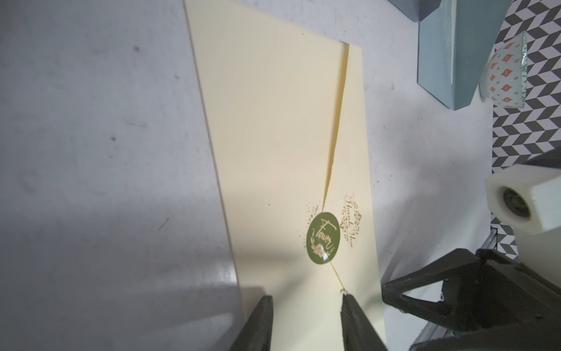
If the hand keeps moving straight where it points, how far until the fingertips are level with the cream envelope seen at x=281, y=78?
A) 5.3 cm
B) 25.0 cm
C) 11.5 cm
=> A
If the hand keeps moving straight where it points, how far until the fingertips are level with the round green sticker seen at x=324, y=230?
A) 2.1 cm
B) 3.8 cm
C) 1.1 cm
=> B
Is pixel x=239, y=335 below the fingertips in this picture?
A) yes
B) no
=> A
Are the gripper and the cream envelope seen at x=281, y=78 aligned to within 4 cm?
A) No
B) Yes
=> A
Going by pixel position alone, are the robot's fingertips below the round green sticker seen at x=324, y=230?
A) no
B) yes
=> B
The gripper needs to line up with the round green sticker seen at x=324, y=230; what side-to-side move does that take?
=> right 1.7 cm
